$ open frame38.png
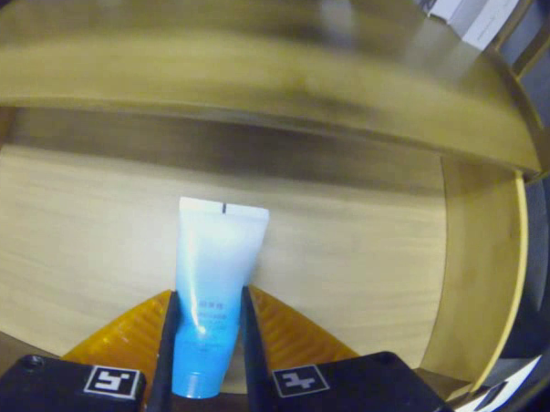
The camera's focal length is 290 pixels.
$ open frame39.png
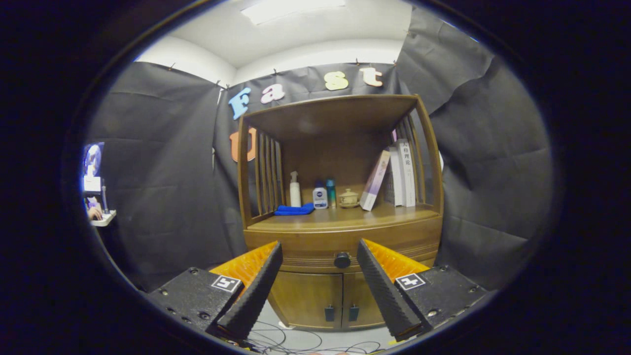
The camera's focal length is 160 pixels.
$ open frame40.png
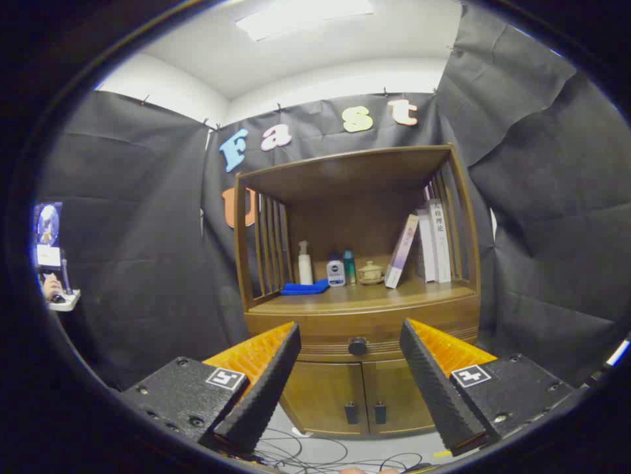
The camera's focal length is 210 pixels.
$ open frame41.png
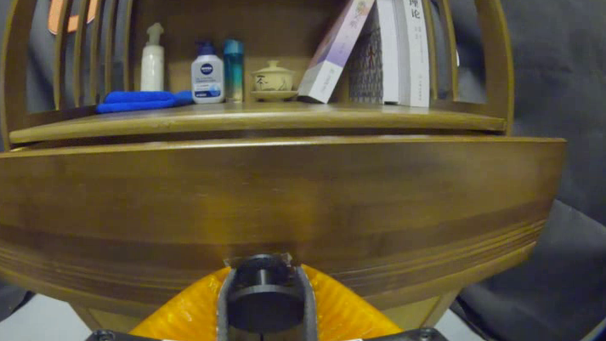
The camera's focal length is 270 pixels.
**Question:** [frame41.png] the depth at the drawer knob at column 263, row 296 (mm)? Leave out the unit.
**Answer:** 110

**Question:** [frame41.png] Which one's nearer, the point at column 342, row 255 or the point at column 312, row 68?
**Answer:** point at column 342, row 255

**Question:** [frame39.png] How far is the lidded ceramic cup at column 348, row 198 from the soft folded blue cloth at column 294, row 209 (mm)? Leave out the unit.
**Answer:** 220

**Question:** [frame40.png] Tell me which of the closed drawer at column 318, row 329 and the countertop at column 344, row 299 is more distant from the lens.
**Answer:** countertop

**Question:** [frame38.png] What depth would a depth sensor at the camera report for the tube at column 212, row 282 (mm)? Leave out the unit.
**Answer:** 144

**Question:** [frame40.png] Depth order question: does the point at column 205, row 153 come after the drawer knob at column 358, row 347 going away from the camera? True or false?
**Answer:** true

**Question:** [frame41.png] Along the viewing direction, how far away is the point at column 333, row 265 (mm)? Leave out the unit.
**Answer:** 180

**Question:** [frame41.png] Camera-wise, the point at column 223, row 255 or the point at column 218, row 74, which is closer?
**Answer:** point at column 223, row 255

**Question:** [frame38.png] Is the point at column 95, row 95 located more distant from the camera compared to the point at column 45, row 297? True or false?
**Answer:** false

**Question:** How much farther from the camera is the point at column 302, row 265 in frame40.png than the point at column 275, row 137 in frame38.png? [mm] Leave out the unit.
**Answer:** 483

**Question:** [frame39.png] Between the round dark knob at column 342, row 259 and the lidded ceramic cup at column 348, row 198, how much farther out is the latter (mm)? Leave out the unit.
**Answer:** 314

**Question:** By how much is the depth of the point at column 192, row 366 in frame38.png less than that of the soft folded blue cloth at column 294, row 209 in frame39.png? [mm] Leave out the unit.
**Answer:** 460

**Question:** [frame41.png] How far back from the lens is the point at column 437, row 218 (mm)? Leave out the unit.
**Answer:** 188

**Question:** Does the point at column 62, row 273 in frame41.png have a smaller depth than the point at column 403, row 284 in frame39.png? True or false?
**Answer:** false

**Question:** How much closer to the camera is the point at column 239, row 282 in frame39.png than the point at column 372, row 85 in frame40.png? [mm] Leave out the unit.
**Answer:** 1306

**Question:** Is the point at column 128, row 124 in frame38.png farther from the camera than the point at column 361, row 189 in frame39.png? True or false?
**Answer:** false

